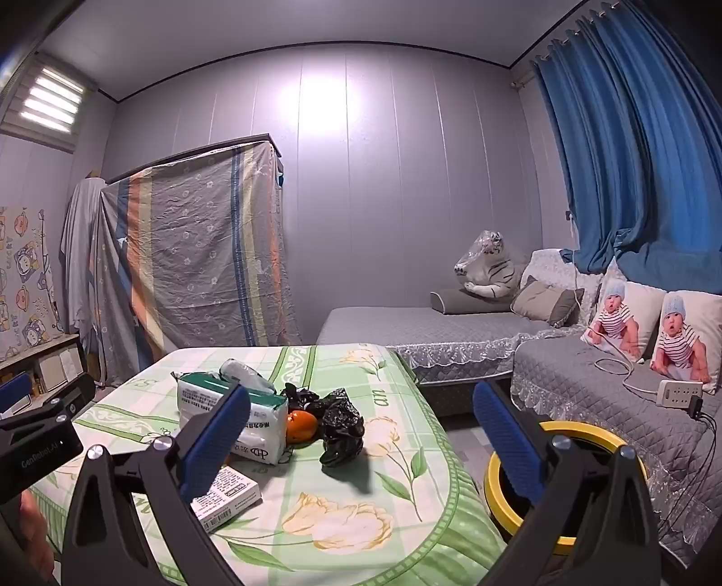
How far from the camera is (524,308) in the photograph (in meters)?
1.658

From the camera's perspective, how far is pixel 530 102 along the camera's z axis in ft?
5.868

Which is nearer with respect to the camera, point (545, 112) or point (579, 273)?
point (579, 273)

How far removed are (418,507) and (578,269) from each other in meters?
1.818

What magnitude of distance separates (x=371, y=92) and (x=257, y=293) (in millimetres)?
1909

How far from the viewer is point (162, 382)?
0.531 m

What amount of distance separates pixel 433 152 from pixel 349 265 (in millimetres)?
1174

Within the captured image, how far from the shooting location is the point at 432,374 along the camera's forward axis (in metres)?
1.155

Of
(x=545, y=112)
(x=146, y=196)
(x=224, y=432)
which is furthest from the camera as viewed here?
(x=545, y=112)

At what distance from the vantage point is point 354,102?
184.9 cm

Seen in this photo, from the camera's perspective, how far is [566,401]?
0.751 meters

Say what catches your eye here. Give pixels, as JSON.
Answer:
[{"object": "crumpled black plastic bag", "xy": [336, 423]}]

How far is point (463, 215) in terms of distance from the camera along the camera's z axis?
2.051 m

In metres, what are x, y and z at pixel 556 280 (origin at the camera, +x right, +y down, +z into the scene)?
(1.327, -0.184, 1.539)

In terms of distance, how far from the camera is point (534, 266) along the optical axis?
72.60 inches

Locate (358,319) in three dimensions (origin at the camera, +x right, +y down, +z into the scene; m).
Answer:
(-0.014, 0.075, 1.711)

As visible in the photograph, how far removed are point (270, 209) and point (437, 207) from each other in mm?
1268

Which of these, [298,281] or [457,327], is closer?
[457,327]
